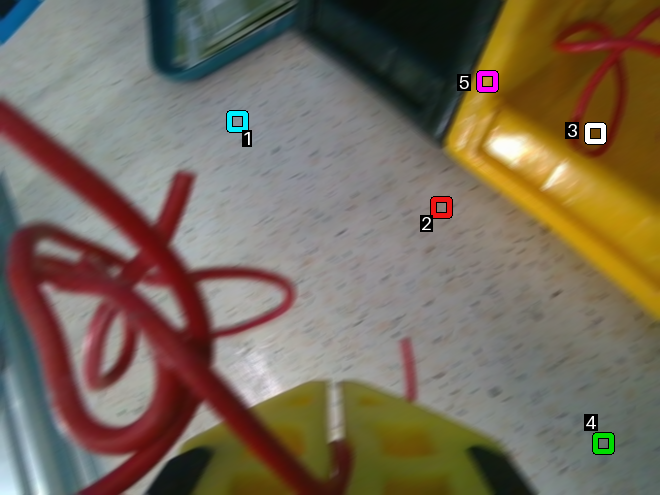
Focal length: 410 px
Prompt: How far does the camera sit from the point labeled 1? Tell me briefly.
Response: Maybe 26.7 centimeters.

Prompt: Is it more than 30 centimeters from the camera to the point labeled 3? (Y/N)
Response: N

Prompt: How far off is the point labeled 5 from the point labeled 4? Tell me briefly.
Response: That's roughly 14.1 centimeters.

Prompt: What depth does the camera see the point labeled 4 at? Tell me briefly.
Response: I'd estimate 14.8 centimeters.

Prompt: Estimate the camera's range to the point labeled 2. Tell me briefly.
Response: Depth: 19.8 centimeters.

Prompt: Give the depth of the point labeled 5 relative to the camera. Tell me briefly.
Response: 14.7 centimeters or so.

